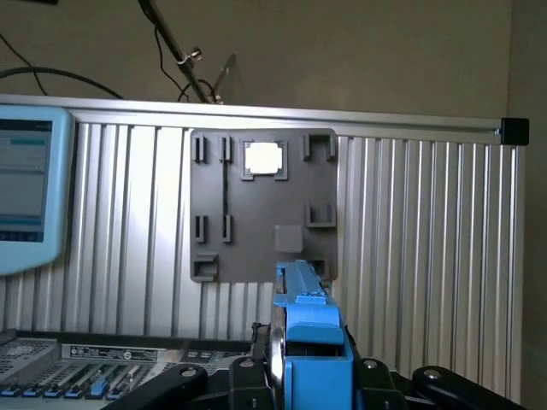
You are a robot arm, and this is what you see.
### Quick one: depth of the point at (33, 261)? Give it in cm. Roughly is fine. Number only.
44

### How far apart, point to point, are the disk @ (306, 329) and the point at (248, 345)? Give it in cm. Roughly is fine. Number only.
39

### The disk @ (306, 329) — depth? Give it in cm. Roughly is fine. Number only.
10

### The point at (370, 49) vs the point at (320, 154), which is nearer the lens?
point at (320, 154)

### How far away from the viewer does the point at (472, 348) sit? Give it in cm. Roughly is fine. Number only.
48

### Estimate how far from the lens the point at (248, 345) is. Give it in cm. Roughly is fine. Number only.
46

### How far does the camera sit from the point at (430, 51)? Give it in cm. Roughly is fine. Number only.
136

